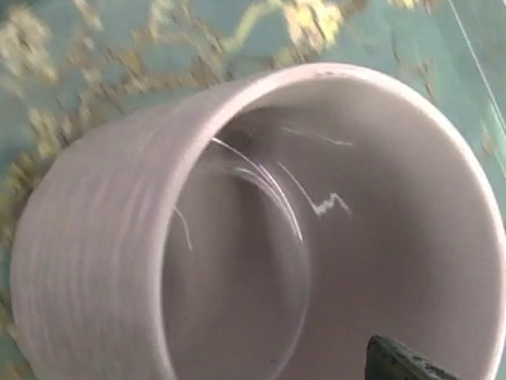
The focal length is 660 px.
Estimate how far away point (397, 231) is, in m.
0.171
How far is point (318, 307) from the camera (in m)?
0.196
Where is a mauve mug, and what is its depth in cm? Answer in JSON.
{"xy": [257, 227], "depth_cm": 19.9}
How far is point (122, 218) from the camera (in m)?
0.126
